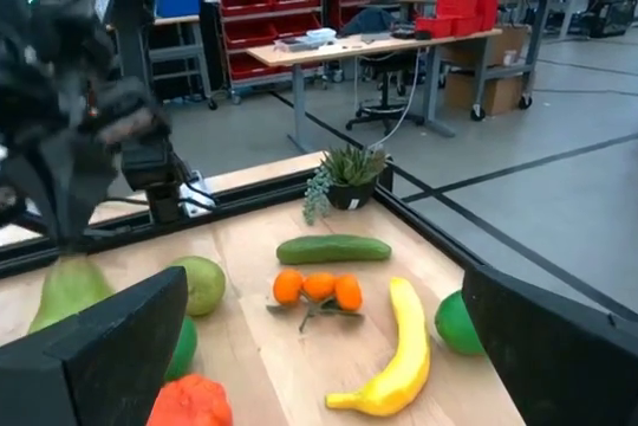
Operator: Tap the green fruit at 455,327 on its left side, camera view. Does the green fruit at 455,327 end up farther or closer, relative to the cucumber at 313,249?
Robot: farther
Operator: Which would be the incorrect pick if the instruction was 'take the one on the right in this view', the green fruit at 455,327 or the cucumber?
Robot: the cucumber
